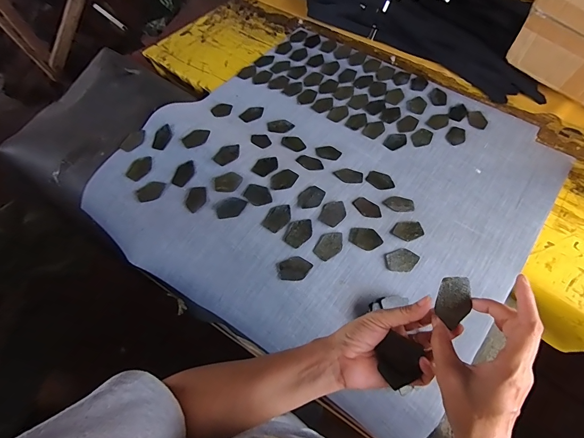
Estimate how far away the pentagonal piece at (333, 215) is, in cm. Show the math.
Edge pixels: (319, 214), (346, 214)
Actual size ≈ 4.7 cm
Apparent size = 346 − 319 = 27 px
Focal length ≈ 330 px
Distance = focal length × actual size ÷ apparent size = 330 × 4.7 ÷ 27 = 57.4 cm
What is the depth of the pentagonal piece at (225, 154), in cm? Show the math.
Edge pixels: (212, 159), (239, 146)
Actual size ≈ 5.6 cm
Apparent size = √((239 − 212)² + (159 − 146)²) = 30 px
Distance = focal length × actual size ÷ apparent size = 330 × 5.6 ÷ 30 = 61.6 cm
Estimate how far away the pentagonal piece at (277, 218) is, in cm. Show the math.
Edge pixels: (287, 205), (270, 231)
Actual size ≈ 5.4 cm
Apparent size = √((287 − 270)² + (231 − 205)²) = 31 px
Distance = focal length × actual size ÷ apparent size = 330 × 5.4 ÷ 31 = 57.5 cm
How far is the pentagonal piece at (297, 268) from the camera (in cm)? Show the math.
Edge pixels: (276, 266), (313, 266)
Actual size ≈ 6.0 cm
Apparent size = 313 − 276 = 37 px
Distance = focal length × actual size ÷ apparent size = 330 × 6.0 ÷ 37 = 53.5 cm
